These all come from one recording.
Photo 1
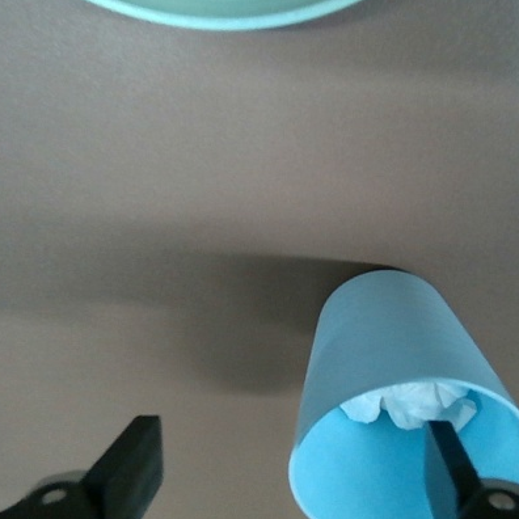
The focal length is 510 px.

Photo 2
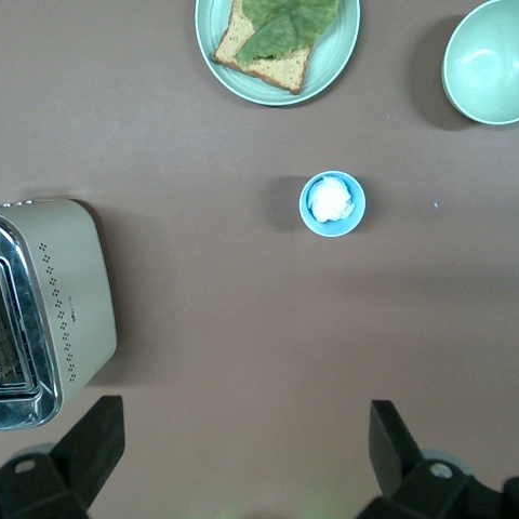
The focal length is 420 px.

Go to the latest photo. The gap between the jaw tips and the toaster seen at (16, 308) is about 38.7 cm.
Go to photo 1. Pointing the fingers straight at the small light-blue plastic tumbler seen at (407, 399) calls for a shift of 4.2 cm to the right and 0.6 cm up.
